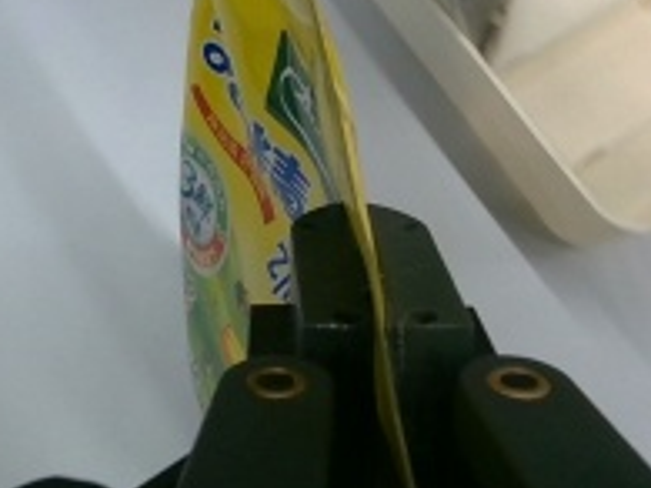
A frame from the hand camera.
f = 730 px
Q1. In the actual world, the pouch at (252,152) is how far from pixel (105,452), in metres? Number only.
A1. 0.175

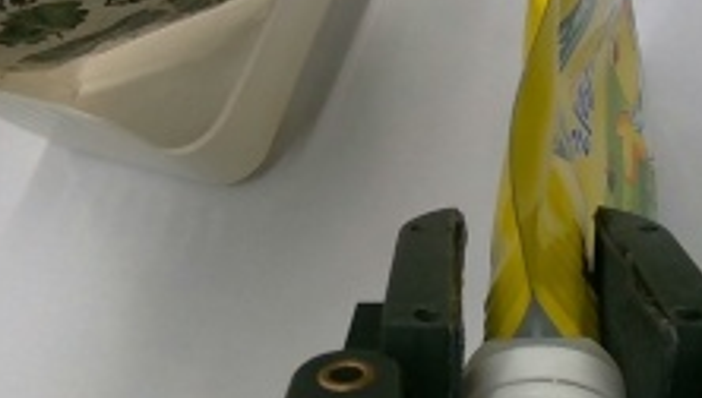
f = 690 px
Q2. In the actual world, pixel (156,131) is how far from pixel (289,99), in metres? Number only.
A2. 0.069

